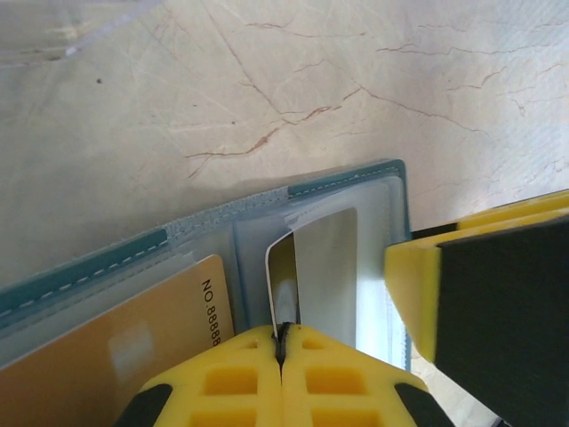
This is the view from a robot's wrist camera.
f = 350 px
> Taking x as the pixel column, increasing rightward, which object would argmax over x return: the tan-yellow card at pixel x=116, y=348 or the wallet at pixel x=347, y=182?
the wallet
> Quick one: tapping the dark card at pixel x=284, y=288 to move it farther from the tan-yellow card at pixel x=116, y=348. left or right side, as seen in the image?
left
